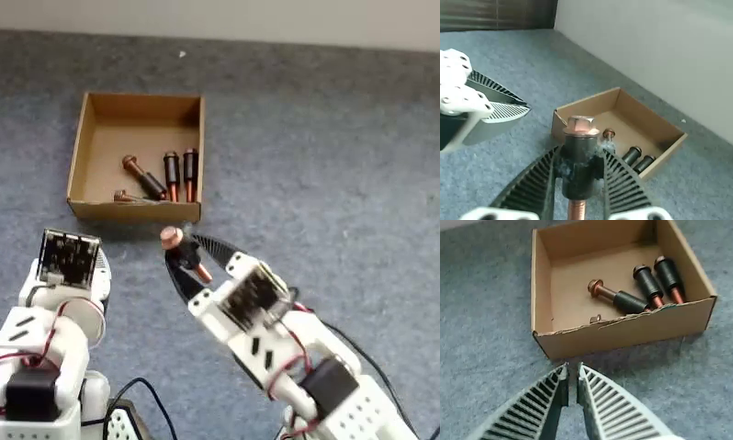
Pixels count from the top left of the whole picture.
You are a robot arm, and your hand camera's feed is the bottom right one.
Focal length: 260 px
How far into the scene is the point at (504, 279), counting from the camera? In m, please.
I'd say 0.349 m.
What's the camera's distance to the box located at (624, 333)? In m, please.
I'd estimate 0.229 m.
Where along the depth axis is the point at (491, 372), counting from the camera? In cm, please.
Roughly 26.5 cm from the viewpoint.
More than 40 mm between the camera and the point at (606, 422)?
yes
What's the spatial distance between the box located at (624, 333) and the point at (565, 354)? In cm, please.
It's about 6.1 cm.
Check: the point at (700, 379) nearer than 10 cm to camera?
no
